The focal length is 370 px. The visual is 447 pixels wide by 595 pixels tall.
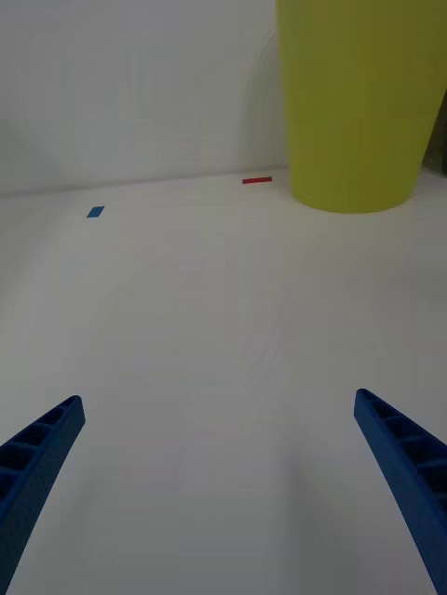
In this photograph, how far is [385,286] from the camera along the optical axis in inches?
12.57

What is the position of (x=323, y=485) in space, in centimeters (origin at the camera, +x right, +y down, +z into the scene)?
(5.1, 9.4, 18.3)

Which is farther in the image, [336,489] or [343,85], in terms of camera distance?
[343,85]

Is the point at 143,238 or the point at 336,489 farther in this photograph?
the point at 143,238

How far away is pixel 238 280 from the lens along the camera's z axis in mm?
350

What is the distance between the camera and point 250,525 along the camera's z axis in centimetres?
17.1

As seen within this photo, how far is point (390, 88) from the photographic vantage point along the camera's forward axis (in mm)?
350

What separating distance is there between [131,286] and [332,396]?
0.716 feet

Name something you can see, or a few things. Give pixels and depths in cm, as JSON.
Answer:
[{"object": "light green bin", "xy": [358, 103], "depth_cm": 36.3}]

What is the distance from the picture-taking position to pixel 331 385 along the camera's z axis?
23.5 centimetres

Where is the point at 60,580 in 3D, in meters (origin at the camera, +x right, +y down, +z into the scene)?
(-0.071, 0.124, 0.160)

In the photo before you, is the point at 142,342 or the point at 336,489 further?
the point at 142,342

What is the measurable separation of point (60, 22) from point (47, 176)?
0.218 meters

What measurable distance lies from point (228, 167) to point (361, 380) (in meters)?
0.452

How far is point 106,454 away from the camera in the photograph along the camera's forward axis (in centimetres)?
20.9

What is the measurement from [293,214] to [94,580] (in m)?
0.404

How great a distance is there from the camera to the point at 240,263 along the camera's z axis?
37.6cm

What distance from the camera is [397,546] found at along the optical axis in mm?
158
